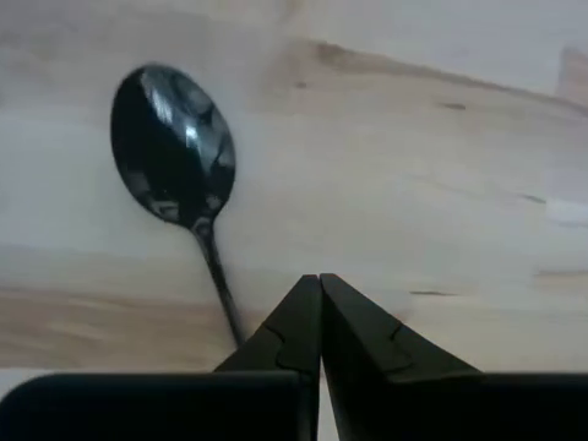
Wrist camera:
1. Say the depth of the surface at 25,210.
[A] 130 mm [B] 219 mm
[A] 130 mm
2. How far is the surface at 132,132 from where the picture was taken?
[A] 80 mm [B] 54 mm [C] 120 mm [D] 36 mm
[C] 120 mm
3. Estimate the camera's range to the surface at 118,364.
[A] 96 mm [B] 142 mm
[B] 142 mm
